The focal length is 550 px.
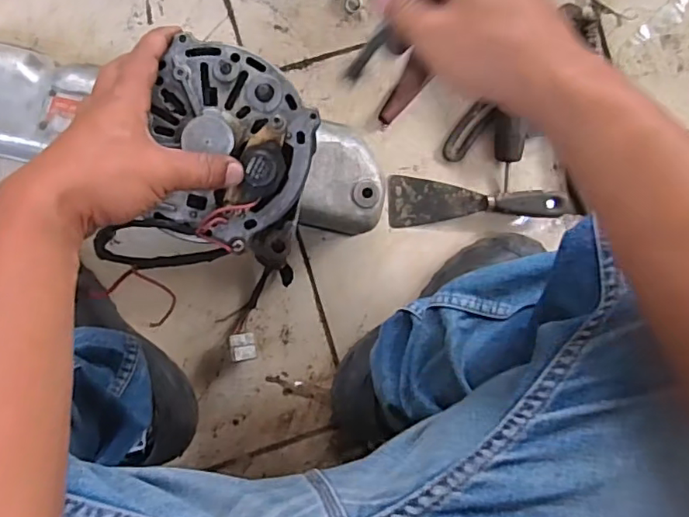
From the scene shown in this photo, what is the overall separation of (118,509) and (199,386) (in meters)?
0.35

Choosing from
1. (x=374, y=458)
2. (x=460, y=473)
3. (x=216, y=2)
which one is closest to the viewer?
(x=460, y=473)

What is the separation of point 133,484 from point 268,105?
244 mm

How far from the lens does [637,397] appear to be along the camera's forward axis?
0.29 m

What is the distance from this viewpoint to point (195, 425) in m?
0.61

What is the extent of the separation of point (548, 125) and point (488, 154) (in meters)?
0.39

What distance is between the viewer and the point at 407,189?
63.3 centimetres

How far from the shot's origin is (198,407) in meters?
0.63

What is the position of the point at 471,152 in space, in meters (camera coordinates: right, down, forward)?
(0.145, -0.126, 0.642)

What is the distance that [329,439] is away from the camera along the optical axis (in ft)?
2.19

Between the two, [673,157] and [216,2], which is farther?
[216,2]

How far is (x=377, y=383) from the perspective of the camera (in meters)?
0.55

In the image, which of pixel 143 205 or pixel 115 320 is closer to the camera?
pixel 143 205

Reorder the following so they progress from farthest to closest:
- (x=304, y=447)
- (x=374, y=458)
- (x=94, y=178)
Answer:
(x=304, y=447) → (x=374, y=458) → (x=94, y=178)

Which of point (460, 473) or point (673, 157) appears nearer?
point (673, 157)

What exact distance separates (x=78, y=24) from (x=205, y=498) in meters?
0.49

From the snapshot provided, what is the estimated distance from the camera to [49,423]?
248mm

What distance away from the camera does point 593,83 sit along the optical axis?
0.25 m

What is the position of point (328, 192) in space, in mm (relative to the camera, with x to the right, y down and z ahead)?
(-17, -67, 543)

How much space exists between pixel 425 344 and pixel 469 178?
0.783 ft

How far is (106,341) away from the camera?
0.51 metres

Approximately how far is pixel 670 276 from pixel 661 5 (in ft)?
1.82

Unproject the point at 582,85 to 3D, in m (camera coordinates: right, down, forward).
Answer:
(0.106, -0.079, 0.248)
